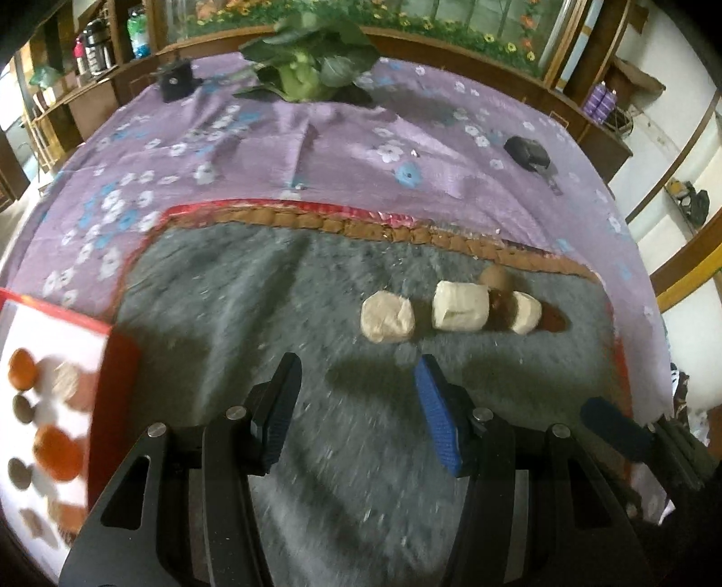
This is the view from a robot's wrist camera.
(1) Let's figure out how wide the pale fruit chunk seen at (387, 314) is. Give it in centimeters. Roughly is fine. Spell it out.
Solution: Three centimetres
(2) Tell me the distance from the viewpoint to the pale fruit chunk seen at (387, 314). Give it in centimeters. Roughly is fine. Spell it out.
Solution: Fourteen centimetres
(3) how far the pale fruit chunk seen at (387, 314) from the purple flowered cloth seen at (427, 153)
Give it in centimeters. Roughly is fine. Spell it out.
Solution: Sixteen centimetres
